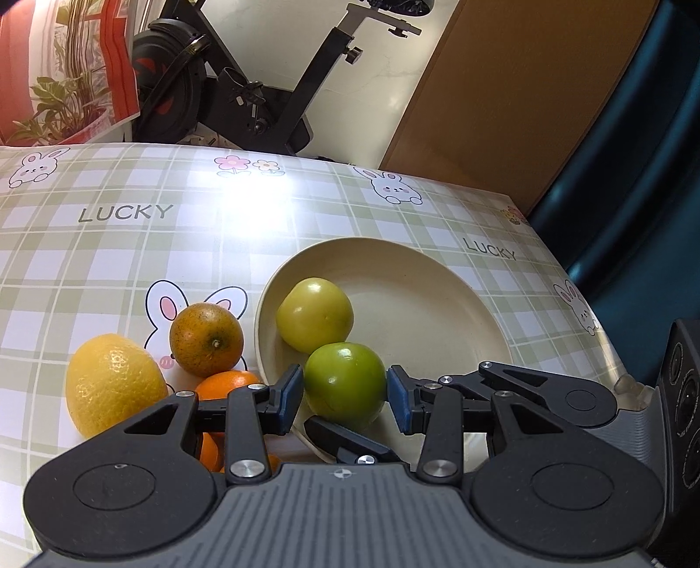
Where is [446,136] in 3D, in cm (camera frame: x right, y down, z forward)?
(18.5, -28.3, 51.4)

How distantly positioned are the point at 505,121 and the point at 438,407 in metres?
0.559

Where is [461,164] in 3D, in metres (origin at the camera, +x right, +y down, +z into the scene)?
(0.219, -0.243, 0.544)

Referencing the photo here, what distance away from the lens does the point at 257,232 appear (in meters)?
0.268

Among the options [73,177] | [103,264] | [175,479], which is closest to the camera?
[175,479]

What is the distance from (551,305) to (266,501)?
0.403 m

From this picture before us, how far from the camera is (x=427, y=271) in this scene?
10.67 inches

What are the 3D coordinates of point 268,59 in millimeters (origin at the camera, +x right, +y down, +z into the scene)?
(-273, -870, 952)

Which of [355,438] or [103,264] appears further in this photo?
[103,264]

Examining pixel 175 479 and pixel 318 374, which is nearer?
pixel 175 479

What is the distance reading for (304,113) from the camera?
838 mm

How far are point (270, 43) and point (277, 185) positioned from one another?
101.2 centimetres

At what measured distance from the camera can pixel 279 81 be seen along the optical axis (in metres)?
1.014

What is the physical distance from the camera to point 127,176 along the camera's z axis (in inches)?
10.27

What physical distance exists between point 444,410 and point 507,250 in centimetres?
37.0

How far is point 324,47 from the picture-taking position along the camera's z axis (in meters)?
0.672

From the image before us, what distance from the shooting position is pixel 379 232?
32.2 centimetres

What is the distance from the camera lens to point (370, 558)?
3.7 centimetres

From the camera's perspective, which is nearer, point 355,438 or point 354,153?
point 355,438

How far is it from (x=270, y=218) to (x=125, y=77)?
0.953 m

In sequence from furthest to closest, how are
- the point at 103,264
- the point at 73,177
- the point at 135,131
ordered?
the point at 135,131, the point at 73,177, the point at 103,264

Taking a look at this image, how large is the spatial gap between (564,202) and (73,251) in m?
0.706

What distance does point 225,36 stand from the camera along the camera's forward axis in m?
0.882
